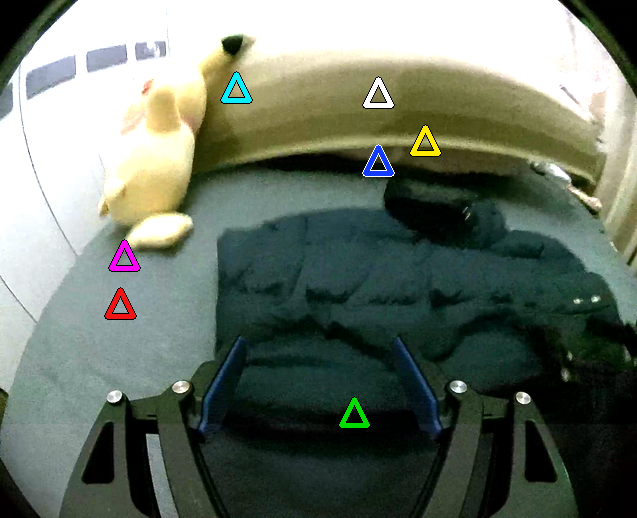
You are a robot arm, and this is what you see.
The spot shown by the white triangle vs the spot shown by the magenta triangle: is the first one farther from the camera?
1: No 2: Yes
2
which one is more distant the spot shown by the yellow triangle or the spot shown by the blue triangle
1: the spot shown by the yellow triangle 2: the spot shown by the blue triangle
2
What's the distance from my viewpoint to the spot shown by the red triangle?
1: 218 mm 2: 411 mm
1
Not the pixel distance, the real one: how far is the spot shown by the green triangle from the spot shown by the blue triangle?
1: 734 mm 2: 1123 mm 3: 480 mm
3
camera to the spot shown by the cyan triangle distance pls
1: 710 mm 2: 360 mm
2
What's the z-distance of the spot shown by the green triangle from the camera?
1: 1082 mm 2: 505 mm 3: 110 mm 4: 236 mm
3
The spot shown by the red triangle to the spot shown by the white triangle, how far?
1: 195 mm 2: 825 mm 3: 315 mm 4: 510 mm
4
